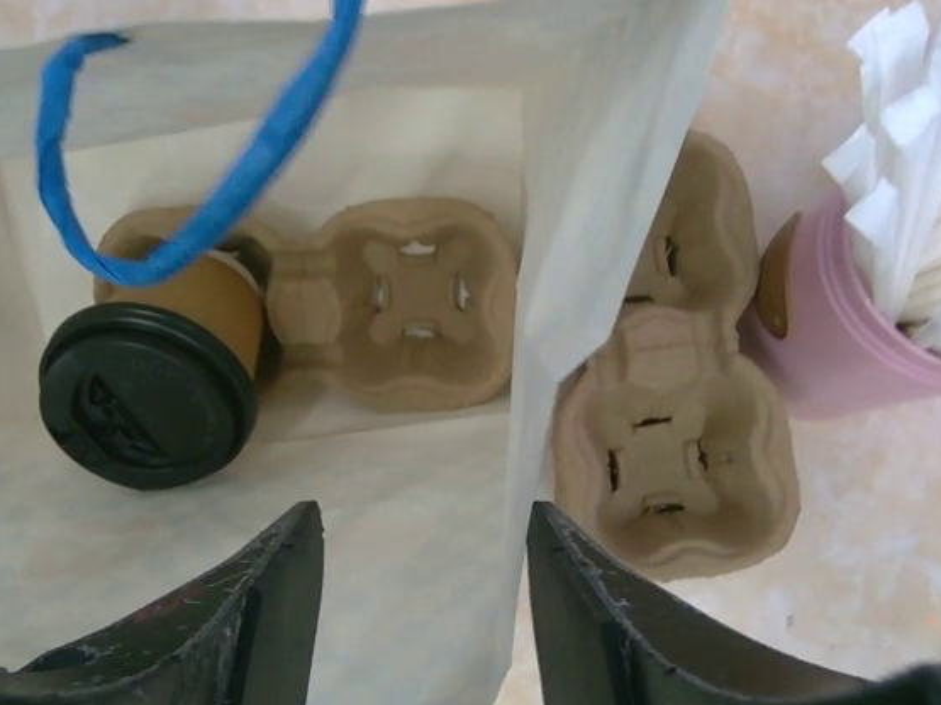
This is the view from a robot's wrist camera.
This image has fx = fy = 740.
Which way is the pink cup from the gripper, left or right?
right

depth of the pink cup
~11.8 inches

